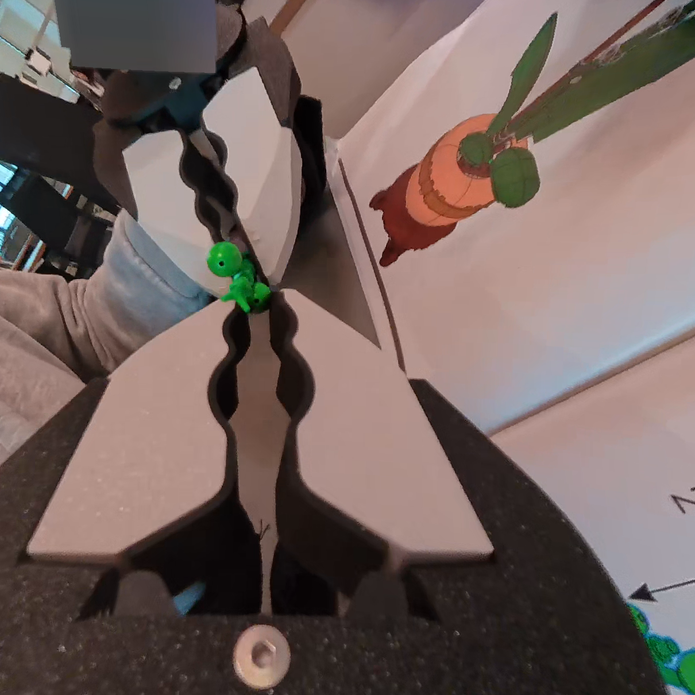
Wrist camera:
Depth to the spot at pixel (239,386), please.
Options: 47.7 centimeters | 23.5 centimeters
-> 23.5 centimeters
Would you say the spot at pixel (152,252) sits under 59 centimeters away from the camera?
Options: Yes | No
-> Yes
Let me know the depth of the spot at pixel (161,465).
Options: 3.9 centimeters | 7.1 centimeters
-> 7.1 centimeters
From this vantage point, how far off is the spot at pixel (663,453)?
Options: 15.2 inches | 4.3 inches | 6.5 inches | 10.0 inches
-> 4.3 inches
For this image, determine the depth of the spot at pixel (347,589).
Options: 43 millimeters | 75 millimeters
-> 75 millimeters
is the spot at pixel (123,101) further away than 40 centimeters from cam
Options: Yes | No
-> No
